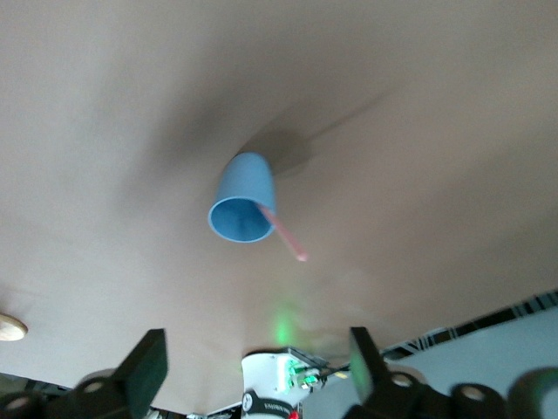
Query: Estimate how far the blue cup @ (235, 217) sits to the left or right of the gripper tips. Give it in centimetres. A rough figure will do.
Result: Approximately 5 cm to the left.
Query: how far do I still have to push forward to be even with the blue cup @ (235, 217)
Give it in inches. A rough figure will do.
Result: 11 in ahead.
